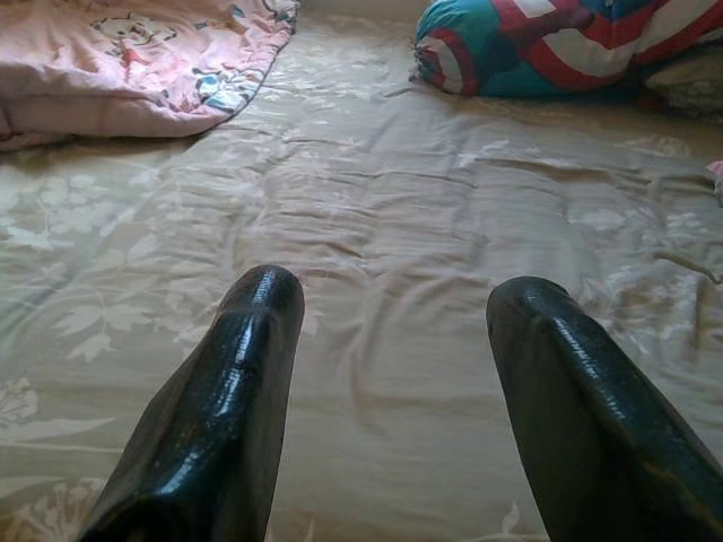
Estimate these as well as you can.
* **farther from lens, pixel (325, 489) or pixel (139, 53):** Pixel (139, 53).
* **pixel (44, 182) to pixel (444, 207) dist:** 49.9 cm.
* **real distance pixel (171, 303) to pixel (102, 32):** 83.9 cm.
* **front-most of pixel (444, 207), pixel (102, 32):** Pixel (444, 207).
